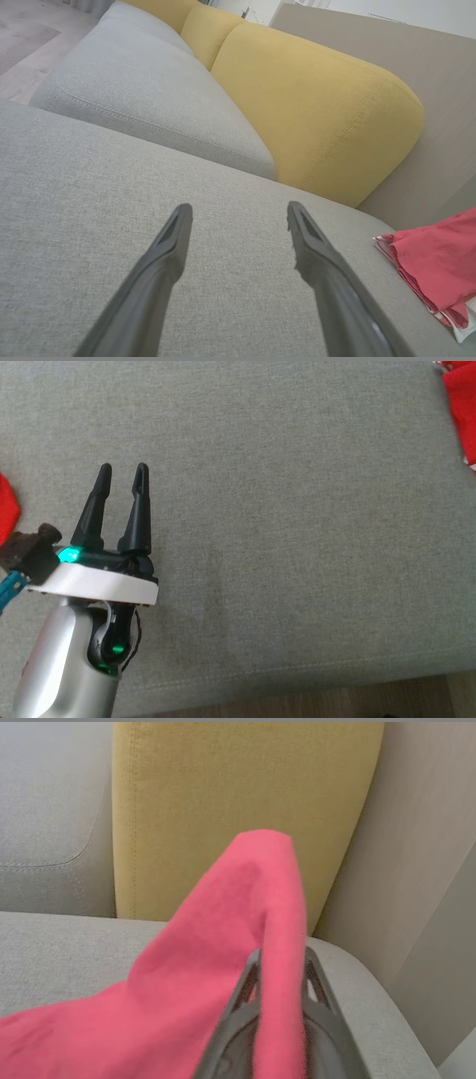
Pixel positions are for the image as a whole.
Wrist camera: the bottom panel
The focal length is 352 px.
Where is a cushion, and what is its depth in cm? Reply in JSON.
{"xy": [241, 752], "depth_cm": 36.9}
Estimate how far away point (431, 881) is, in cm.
38.3
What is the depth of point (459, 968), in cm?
46.7
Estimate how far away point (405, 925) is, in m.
0.418
